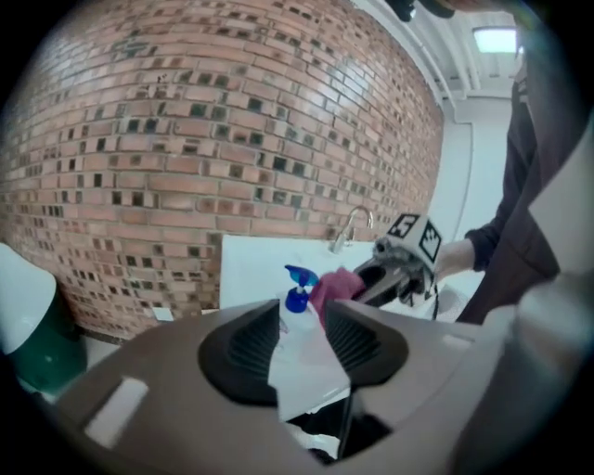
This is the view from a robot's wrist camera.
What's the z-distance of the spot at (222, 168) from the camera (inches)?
Looks like 15.6in.
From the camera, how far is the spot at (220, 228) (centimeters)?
About 46.7cm.
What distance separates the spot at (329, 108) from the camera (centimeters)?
Looks like 45.2cm.
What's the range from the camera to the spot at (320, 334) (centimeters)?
The spot at (320, 334) sits about 29.0cm away.
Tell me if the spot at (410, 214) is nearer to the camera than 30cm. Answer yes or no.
yes
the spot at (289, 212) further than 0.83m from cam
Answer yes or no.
no
